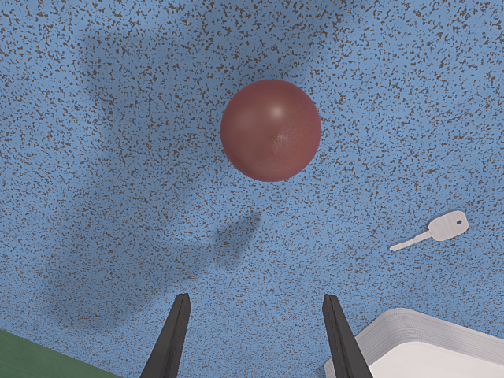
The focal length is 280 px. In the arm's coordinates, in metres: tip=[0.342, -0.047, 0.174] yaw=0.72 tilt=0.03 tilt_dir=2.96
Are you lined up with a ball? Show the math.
Ball: pixel (270, 130)
Where the gripper would land: (259, 185)
Gap right in the image ≈ 0.006 m
Gap up in the image ≈ 0.066 m
Image right, in the arm's axes = (cos(yaw), sin(yaw)) = (cos(0.72), sin(0.72)) = (0.752, 0.659)
Image up, in the arm's axes = (-sin(yaw), cos(yaw)) = (-0.659, 0.752)
Move = gap right × image right + gap up × image up = 0.006 × (0.752, 0.659) + 0.066 × (-0.659, 0.752) = (-0.039, 0.054) m
Goal = tip + move = (0.342, -0.047) + (-0.039, 0.054) = (0.303, 0.007) m
Length of the move = √((-0.039)² + 0.054²) = 0.067 m
Lined up (within 0.02 m)? 0.067 ≥ 0.02, so no
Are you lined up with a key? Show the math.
Key: pixel (439, 228)
Where the gripper would land: (259, 185)
Gap right in the image ≈ 0.145 m
Gap up in the image ≈ -0.037 m
Image right, in the arm's axes = (cos(yaw), sin(yaw)) = (cos(0.72), sin(0.72)) = (0.752, 0.659)
Image up, in the arm's axes = (-sin(yaw), cos(yaw)) = (-0.659, 0.752)
Move = gap right × image right + gap up × image up = 0.145 × (0.752, 0.659) + (-0.037) × (-0.659, 0.752) = (0.133, 0.068) m
Goal = tip + move = (0.342, -0.047) + (0.133, 0.068) = (0.475, 0.021) m
Length of the move = √(0.133² + 0.068²) = 0.149 m
Lined up (within 0.02 m)? 0.149 ≥ 0.02, so no
